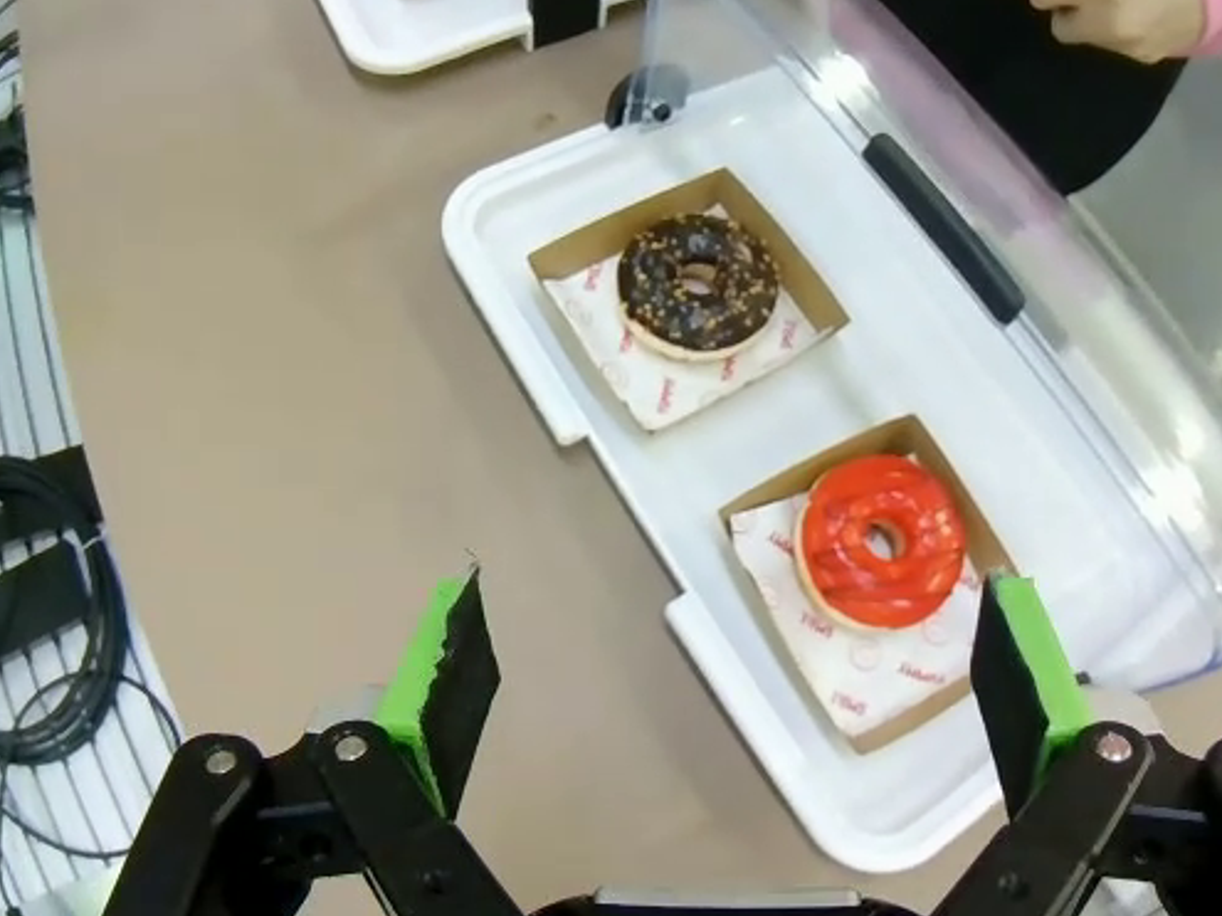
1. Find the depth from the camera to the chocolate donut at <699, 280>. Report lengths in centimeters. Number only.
51.1
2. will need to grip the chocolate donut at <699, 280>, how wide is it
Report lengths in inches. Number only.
3.6
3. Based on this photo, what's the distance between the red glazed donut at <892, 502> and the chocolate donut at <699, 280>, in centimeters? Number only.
16.6
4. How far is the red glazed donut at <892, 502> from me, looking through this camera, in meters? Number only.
0.453
